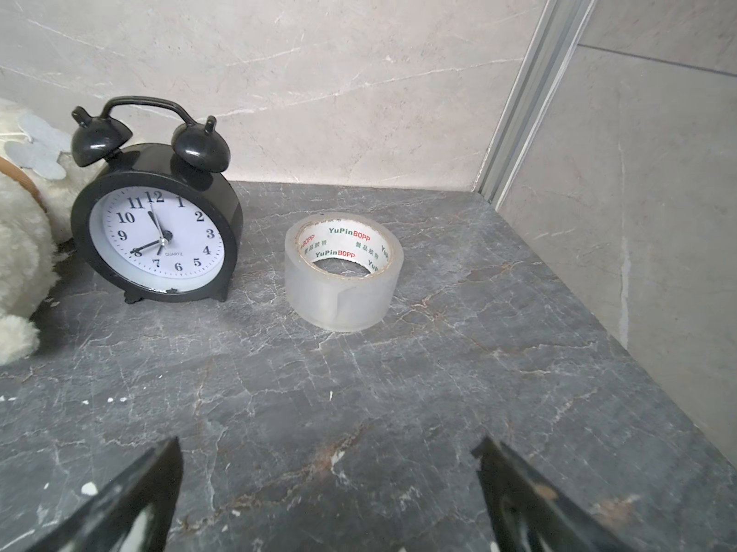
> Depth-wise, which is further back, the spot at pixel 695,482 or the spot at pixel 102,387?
The spot at pixel 695,482
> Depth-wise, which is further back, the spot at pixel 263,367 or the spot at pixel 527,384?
The spot at pixel 527,384
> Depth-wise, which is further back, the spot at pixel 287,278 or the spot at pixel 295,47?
The spot at pixel 295,47
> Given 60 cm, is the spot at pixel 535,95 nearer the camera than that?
Yes
